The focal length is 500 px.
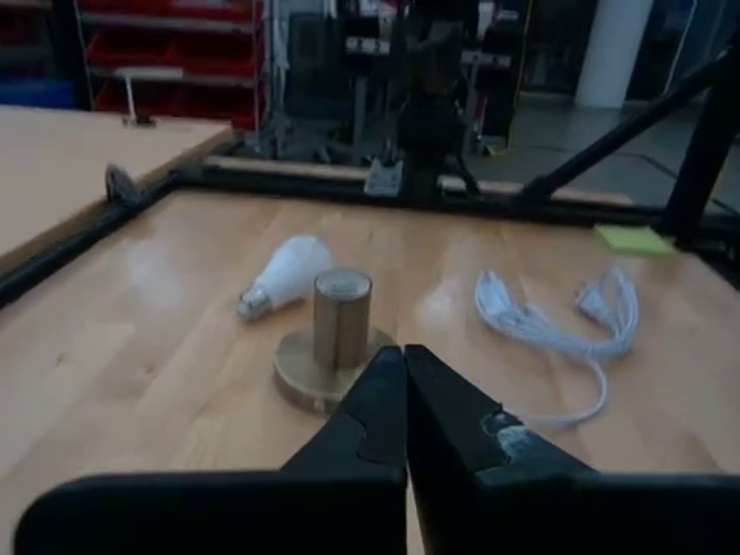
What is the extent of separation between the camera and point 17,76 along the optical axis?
3281 millimetres

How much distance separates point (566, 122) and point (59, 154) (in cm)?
521.4

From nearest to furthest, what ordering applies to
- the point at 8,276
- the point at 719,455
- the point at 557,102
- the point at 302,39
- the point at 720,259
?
1. the point at 719,455
2. the point at 8,276
3. the point at 720,259
4. the point at 302,39
5. the point at 557,102

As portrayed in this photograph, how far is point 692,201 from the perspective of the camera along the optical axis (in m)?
0.681

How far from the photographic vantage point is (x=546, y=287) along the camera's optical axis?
54.4 centimetres

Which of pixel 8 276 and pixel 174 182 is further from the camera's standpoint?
pixel 174 182

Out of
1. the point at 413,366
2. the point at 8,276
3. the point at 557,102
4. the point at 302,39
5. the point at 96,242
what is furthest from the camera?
the point at 557,102

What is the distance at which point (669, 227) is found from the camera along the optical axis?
70.3 centimetres

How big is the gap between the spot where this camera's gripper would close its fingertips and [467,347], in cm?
33.4

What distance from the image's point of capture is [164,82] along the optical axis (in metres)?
3.393

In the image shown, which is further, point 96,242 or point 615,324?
point 96,242

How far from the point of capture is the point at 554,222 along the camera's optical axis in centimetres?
72.1

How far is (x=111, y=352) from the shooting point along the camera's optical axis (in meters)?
0.384

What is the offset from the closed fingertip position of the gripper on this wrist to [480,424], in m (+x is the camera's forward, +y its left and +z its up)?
(-0.039, -0.008, -0.001)

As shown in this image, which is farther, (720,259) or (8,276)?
(720,259)

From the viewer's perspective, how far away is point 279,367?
14.25 inches

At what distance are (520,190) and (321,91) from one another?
9.665 feet

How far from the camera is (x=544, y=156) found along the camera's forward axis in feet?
13.264

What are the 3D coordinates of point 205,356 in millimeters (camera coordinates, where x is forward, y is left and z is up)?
(390, 130, -63)

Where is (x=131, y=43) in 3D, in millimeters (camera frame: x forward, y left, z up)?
(3342, 1621, 1587)

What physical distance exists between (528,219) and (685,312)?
0.255 m

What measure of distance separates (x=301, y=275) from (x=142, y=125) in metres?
0.818

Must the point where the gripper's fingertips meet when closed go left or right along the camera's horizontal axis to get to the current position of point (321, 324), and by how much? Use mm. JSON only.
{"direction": "left", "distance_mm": 42}

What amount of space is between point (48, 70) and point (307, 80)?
5.908 ft

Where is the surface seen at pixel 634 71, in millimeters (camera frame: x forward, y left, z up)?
(5381, -2823, 2199)

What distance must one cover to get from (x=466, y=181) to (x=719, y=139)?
322 mm

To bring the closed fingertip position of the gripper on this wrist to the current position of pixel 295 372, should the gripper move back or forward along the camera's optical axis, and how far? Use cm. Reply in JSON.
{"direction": "forward", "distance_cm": 24.9}
